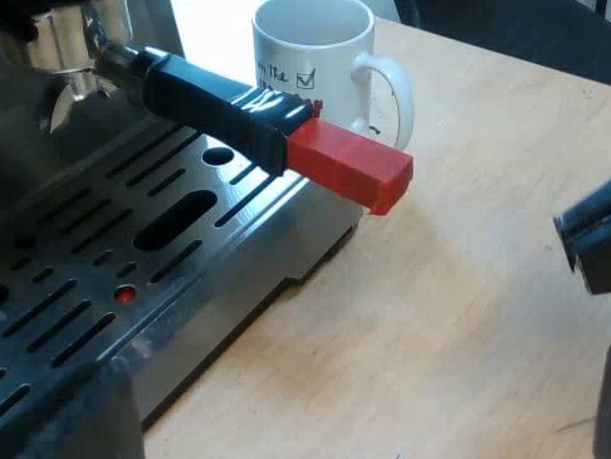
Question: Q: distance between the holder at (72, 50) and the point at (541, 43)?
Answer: My estimate is 87 centimeters.

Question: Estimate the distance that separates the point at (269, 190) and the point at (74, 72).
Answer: Roughly 13 centimeters.

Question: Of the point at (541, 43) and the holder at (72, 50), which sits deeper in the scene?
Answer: My answer is the point at (541, 43).

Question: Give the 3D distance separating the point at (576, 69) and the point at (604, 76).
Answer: approx 4 centimeters

